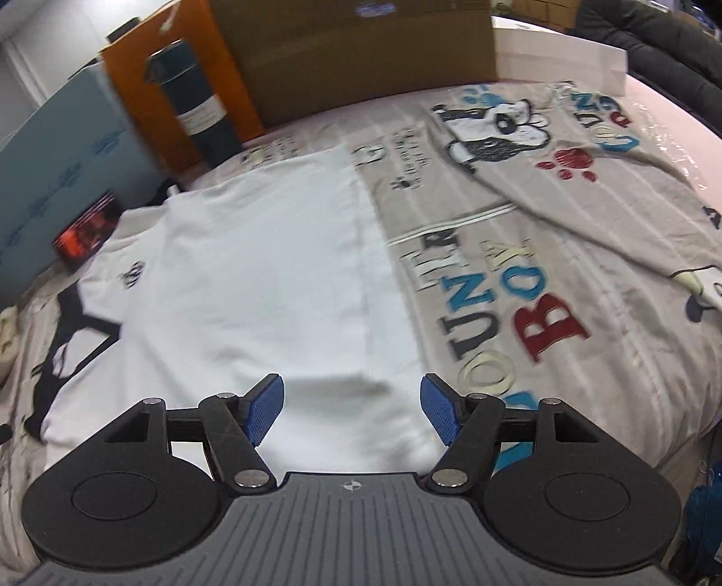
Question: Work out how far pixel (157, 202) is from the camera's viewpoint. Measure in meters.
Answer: That's 0.453 meters.

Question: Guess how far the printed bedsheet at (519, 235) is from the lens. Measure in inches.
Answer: Somewhere near 9.9 inches.

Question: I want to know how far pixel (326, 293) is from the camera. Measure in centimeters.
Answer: It's roughly 26.6 centimeters from the lens.

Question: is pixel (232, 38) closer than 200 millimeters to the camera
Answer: no

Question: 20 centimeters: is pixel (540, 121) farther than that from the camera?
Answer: yes

